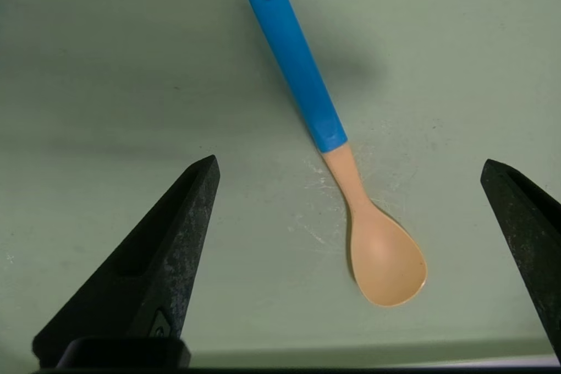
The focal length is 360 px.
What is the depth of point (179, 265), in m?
0.087
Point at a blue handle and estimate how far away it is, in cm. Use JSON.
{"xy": [274, 12], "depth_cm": 13.5}
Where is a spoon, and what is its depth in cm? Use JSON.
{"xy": [389, 267], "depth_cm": 20.2}
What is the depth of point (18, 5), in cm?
13.2
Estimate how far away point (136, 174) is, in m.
0.161
